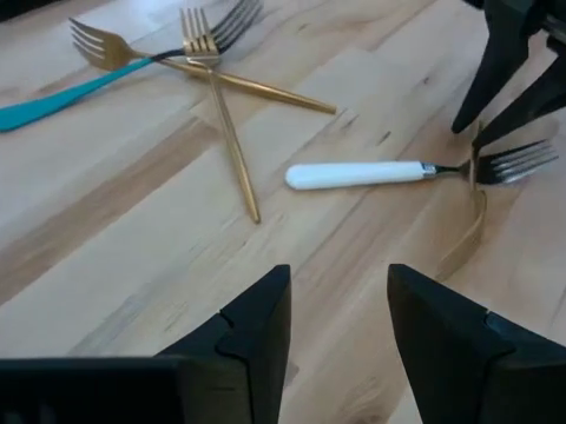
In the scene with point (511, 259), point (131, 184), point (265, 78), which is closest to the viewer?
point (511, 259)

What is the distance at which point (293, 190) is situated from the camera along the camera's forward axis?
237 mm

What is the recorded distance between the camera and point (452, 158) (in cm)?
25.4

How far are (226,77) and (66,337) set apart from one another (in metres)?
0.202

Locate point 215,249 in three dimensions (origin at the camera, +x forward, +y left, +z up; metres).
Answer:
(0.213, 0.037, -0.020)

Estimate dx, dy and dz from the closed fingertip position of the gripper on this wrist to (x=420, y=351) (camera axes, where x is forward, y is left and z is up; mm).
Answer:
(-26, -14, -11)

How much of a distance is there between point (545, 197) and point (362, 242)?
5.07 inches

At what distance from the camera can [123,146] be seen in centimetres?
25.4

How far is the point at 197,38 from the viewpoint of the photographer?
305mm

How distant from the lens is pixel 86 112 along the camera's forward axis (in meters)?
0.272

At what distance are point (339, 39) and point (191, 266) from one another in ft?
0.783

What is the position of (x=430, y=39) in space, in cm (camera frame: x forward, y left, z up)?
(33.4, -13.2, 15.5)

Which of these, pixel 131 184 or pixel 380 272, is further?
pixel 131 184

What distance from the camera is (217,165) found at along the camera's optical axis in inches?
9.71

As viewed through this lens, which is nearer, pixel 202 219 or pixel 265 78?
pixel 202 219

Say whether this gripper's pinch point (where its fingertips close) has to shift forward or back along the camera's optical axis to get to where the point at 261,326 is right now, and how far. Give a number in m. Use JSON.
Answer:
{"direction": "back", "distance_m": 0.040}

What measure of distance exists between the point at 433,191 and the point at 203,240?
0.144 metres

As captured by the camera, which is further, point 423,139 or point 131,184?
point 423,139

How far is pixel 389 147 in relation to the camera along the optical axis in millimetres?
258

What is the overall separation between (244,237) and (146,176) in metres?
0.076

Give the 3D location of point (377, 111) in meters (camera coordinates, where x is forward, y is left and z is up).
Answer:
(0.279, -0.070, 0.074)

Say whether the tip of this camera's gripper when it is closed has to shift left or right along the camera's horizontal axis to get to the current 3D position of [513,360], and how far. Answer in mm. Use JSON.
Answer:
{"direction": "right", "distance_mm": 18}

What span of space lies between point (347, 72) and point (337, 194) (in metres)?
0.123

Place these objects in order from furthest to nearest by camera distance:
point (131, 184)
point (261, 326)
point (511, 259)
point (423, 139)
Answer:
1. point (423, 139)
2. point (131, 184)
3. point (511, 259)
4. point (261, 326)

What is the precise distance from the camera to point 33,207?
22.6 cm

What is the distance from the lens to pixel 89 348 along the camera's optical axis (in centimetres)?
18.2

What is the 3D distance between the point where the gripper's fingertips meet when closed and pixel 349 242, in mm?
110
